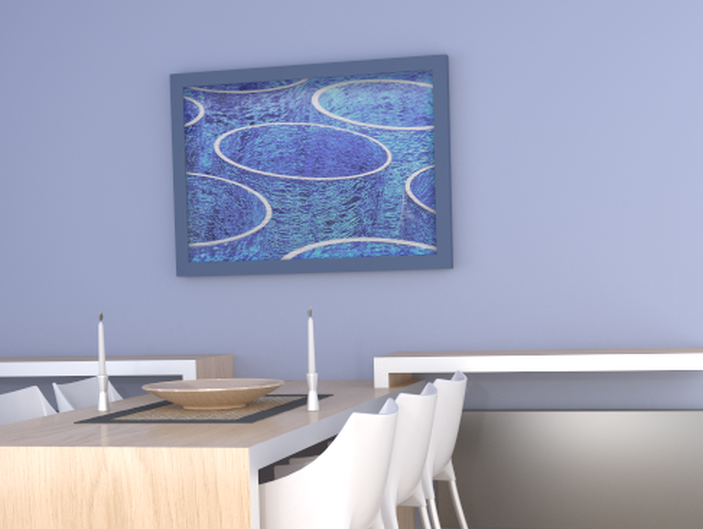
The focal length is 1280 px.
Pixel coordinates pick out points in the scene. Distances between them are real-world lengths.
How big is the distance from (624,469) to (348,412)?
1545mm

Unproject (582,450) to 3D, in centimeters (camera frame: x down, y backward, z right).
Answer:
(77, -529, 96)

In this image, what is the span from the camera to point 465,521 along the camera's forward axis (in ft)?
16.2

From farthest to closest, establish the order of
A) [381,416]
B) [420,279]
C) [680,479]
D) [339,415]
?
[420,279] > [680,479] > [339,415] > [381,416]

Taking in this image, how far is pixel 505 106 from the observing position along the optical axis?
5.47 meters

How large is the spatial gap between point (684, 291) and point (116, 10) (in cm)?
283

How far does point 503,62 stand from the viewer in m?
5.48

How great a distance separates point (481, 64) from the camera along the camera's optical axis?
5502 mm

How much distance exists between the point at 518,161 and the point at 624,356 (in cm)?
103

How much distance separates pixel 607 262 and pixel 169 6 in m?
2.27

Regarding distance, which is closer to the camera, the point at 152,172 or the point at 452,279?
the point at 452,279

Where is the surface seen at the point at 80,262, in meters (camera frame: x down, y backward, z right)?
(-0.01, -5.96, -1.26)

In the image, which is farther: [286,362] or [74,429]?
[286,362]

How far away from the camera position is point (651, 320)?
531 centimetres

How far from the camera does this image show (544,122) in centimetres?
543

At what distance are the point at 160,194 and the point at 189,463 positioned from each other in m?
2.71

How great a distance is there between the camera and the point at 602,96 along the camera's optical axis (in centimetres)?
537

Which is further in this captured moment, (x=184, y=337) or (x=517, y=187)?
(x=184, y=337)

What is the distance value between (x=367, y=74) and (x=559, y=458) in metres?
1.83

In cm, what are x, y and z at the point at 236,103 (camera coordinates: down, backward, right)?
(-71, -570, -51)

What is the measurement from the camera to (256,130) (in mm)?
5682

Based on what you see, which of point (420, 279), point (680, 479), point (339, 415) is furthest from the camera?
point (420, 279)

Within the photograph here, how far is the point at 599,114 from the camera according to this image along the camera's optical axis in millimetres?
5375
